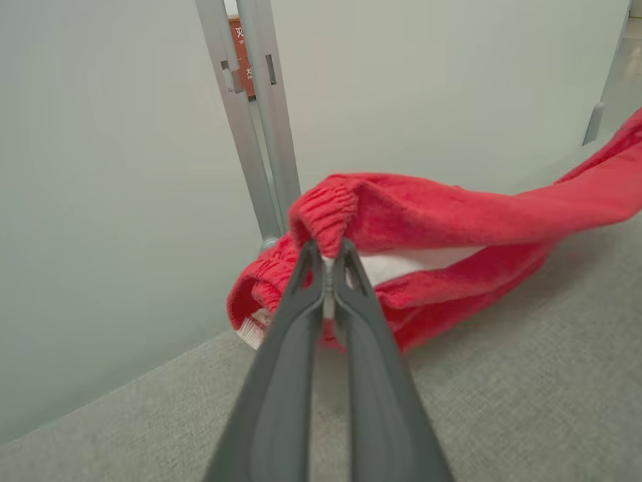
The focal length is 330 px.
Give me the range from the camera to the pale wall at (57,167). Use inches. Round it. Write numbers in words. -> Fourteen inches
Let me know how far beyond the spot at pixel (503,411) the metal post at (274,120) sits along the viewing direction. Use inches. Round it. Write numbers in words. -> Eleven inches
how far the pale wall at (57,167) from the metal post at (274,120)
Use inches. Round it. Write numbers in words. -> Ten inches
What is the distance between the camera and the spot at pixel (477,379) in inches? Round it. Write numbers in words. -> Seven inches
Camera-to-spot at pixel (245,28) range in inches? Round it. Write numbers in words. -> Fifteen inches
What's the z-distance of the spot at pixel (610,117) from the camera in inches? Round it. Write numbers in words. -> Thirty-three inches
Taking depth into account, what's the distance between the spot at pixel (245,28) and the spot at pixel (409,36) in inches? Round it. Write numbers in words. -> Ten inches
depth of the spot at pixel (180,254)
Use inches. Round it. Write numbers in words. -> Nineteen inches
